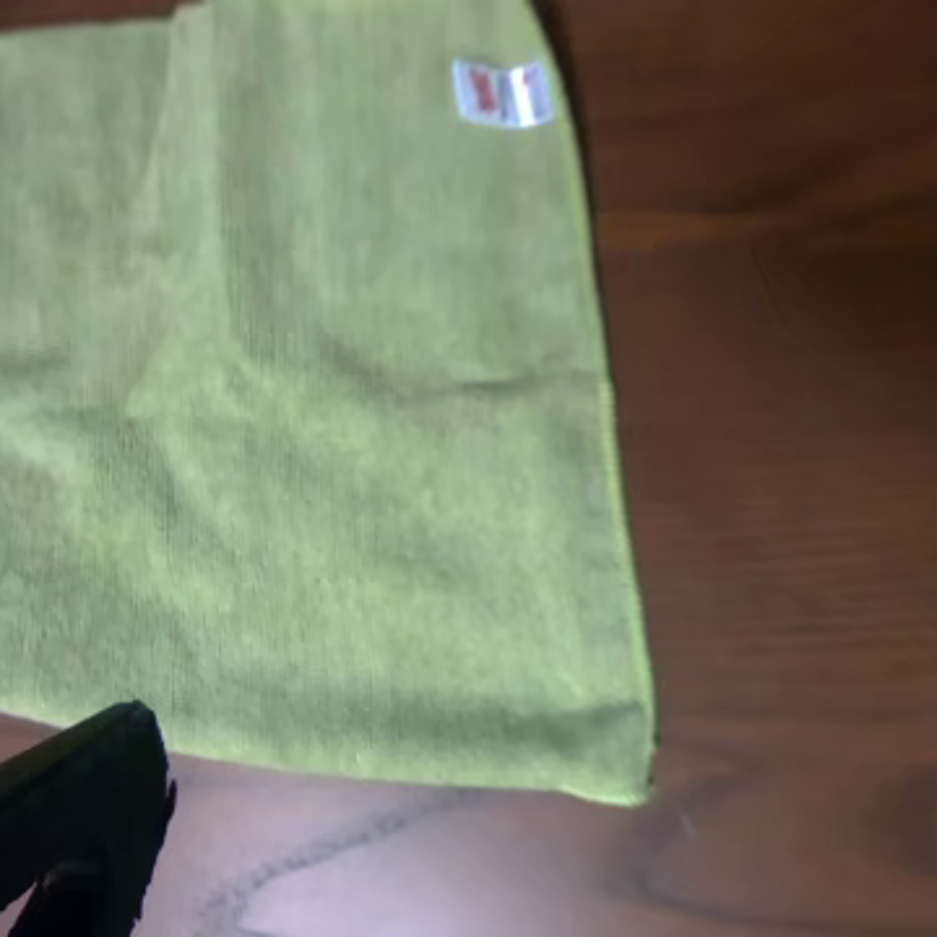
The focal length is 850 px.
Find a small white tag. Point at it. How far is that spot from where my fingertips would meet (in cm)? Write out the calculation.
Where the fingertips would meet: pixel (560, 775), depth ≈ 9.5 cm
Small white tag: pixel (503, 95), depth ≈ 30.8 cm
Forward = object depth − fingertip depth = 30.8 − 9.5 = 21.3 cm
Right of the fingertips ≈ -2.1 cm
Down from the fingertips ≈ -17.0 cm
Total distance = √(forward² + right² + down²) = √(21.3² + (-2.1)² + (-17.0)²) = 27.3 cm
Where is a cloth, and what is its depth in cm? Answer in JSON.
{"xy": [191, 456], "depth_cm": 30.3}
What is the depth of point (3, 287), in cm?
31.3
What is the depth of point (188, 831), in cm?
29.3
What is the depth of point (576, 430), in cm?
29.7
